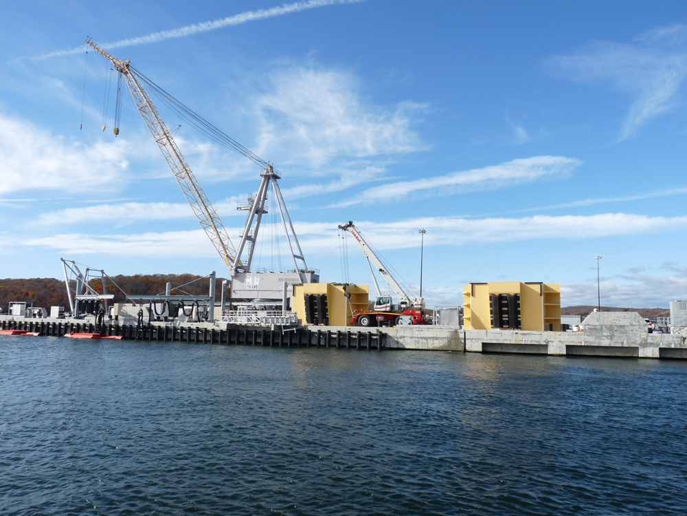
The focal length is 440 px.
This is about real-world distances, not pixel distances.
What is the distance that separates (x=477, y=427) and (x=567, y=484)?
576 cm

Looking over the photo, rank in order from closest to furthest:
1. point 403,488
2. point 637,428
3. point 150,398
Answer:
1. point 403,488
2. point 637,428
3. point 150,398

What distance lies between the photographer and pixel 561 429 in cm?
1936

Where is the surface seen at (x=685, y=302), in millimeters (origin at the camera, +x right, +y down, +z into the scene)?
(46883, 6078, 60312)

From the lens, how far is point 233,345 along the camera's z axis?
56.8 meters

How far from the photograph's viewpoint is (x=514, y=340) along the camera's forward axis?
45.9 meters

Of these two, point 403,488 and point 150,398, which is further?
point 150,398

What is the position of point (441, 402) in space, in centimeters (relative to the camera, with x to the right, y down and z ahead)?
(538, 791, 2417)

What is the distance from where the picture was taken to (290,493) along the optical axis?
1287cm

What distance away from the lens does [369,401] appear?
2402 cm

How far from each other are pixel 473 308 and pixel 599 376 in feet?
57.9

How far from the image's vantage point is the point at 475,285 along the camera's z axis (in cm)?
4972

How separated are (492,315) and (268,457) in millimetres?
38157

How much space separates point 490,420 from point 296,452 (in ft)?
31.8

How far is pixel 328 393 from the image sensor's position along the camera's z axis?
25828mm

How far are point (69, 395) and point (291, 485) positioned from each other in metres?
18.9

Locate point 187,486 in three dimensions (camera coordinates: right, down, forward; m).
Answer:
(-4.70, 6.90, 13.29)

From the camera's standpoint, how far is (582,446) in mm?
17328

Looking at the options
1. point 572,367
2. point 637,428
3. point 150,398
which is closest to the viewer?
point 637,428

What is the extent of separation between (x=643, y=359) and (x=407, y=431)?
35.9 m

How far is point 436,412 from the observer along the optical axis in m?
22.0

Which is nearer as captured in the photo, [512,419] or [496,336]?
[512,419]

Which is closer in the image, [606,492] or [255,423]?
[606,492]
